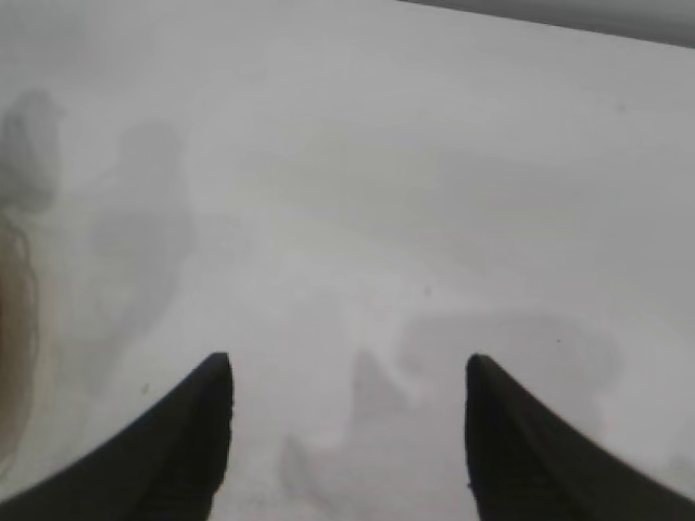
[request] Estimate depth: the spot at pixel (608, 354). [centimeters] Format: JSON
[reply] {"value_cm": 26.2}
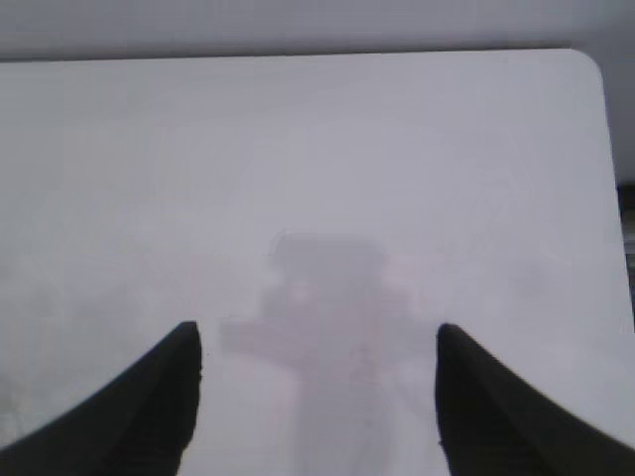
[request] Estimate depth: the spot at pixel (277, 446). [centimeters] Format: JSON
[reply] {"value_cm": 41.3}
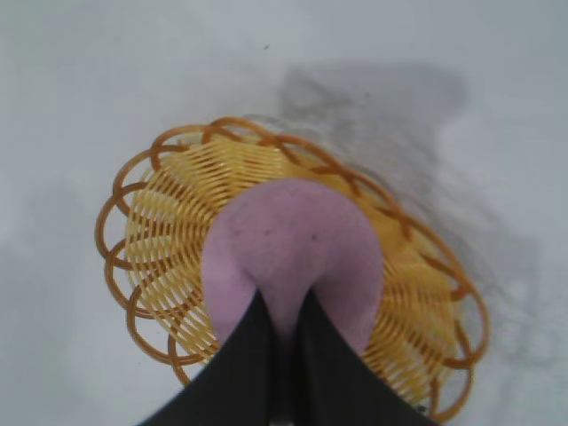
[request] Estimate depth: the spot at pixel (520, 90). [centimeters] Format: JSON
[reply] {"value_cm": 20.1}
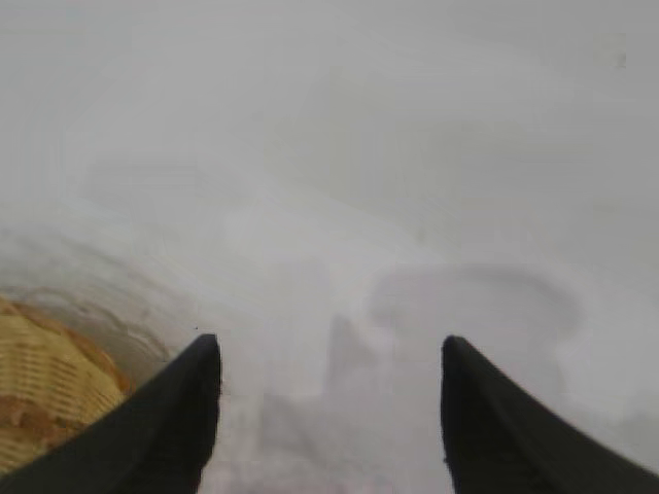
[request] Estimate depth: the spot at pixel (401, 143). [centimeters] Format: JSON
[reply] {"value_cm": 29.7}
